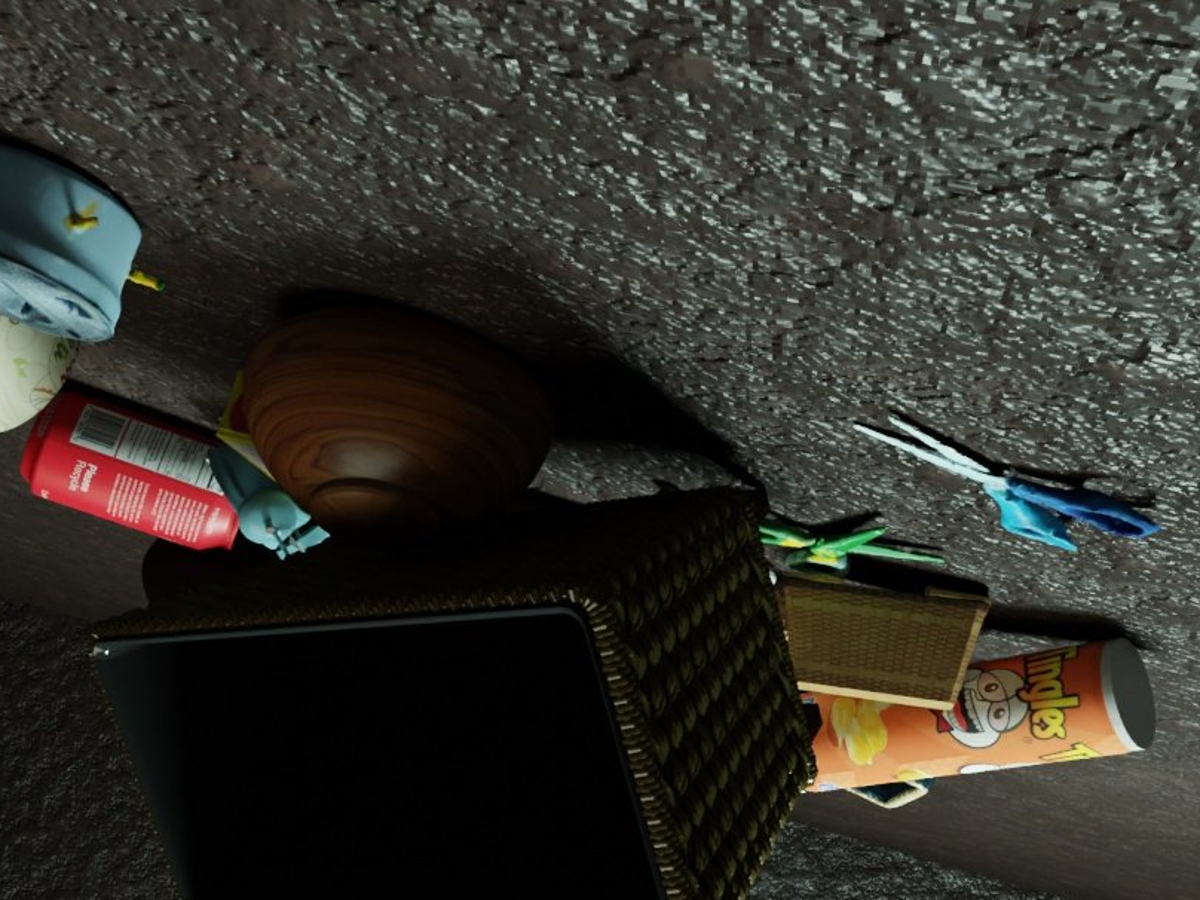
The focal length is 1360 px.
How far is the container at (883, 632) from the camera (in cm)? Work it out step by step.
Edge pixels: (776, 587), (987, 614)
True size across the view ≈ 11.9 cm
Apparent size = sqrt((987 - 776)^2 + (614 - 587)^2) = 213 px
Depth = focal length * true size / apparent size = 1360 * 11.9 / 213 = 76.0 cm
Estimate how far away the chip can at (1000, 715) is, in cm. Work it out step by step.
Edge pixels: (814, 738), (1152, 693)
True size across the view ≈ 20.2 cm
Apparent size = sqrt((1152 - 814)^2 + (738 - 693)^2) = 341 px
Depth = focal length * true size / apparent size = 1360 * 20.2 / 341 = 80.6 cm
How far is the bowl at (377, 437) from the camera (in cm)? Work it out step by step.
Edge pixels: (243, 421), (553, 421)
True size across the view ≈ 14.4 cm
Apparent size = 553 - 243 = 310 px
Depth = focal length * true size / apparent size = 1360 * 14.4 / 310 = 63.2 cm
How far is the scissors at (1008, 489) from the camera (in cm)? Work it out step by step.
Edge pixels: (854, 427), (1144, 537)
True size across the view ≈ 12.6 cm
Apparent size = sqrt((1144 - 854)^2 + (537 - 427)^2) = 310 px
Depth = focal length * true size / apparent size = 1360 * 12.6 / 310 = 55.3 cm
